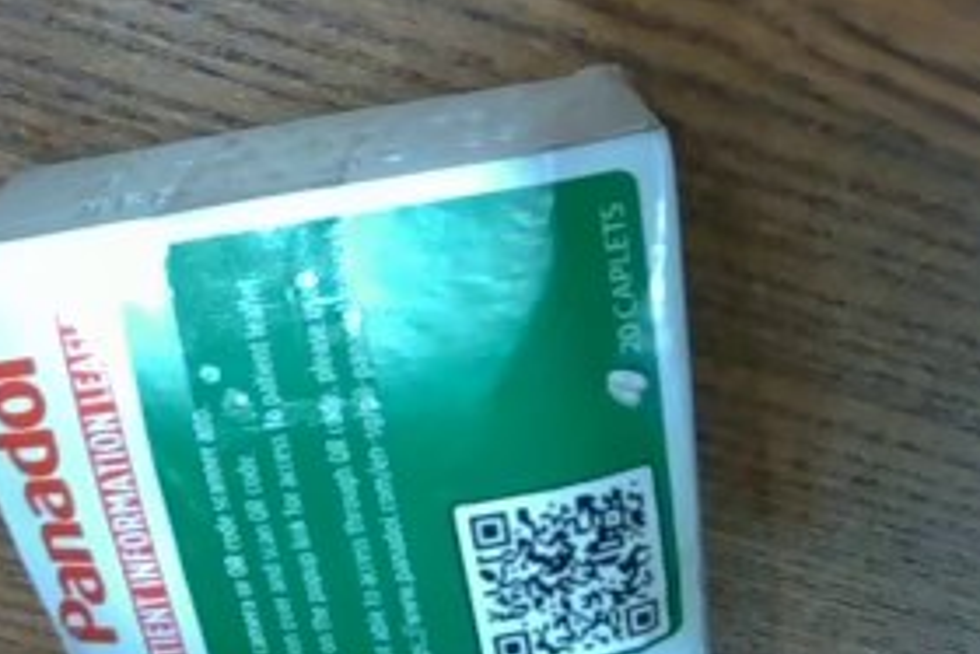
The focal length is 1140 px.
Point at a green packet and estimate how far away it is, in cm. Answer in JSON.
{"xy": [313, 354], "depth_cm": 7.6}
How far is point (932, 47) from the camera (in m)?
0.097
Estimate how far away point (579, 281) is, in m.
0.074
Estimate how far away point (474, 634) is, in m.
0.083
